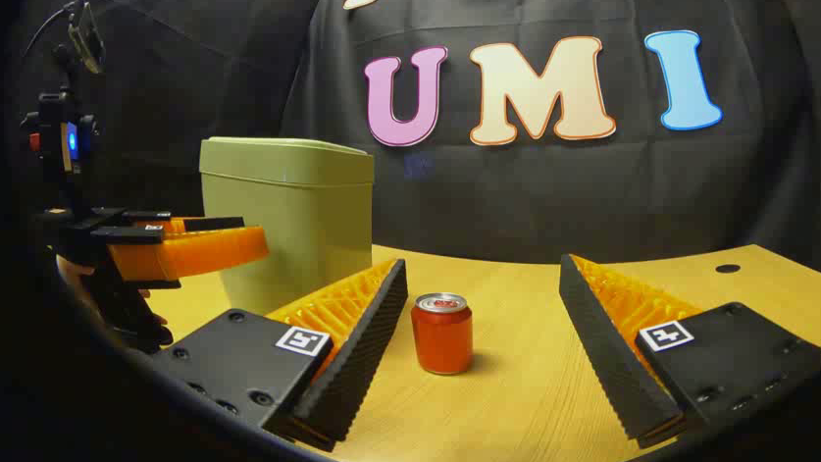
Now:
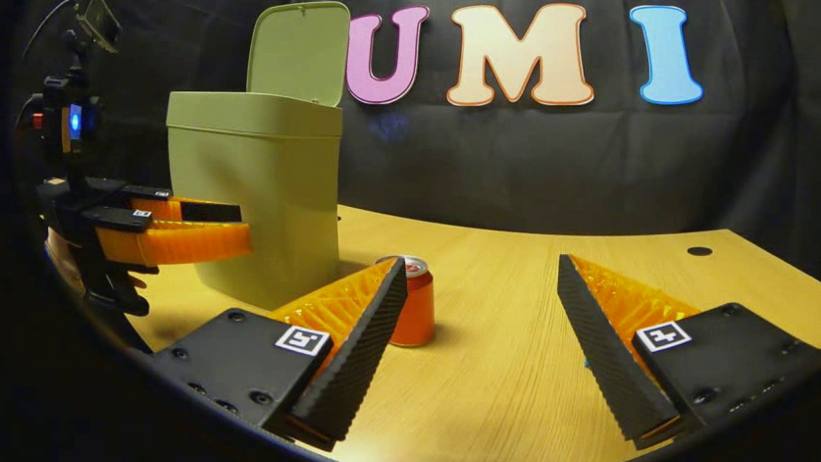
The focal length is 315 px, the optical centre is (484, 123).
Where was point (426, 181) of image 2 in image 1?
[455, 220]
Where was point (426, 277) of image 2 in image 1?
[465, 311]
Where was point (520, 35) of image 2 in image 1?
[538, 71]
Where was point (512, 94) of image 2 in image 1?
[535, 131]
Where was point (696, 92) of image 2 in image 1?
[716, 115]
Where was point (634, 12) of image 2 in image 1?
[648, 39]
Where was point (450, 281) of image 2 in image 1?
[485, 312]
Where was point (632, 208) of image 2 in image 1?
[659, 234]
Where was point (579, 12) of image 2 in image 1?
[595, 44]
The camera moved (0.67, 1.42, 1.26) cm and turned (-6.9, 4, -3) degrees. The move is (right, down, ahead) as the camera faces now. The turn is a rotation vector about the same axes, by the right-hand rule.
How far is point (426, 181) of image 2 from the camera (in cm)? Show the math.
Same point in image 1: (455, 220)
Lens distortion: too large to triangulate
Estimated depth ≈ 82.4 cm
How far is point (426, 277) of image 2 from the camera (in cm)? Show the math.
Same point in image 1: (465, 311)
Lens distortion: too large to triangulate
Estimated depth ≈ 27.7 cm
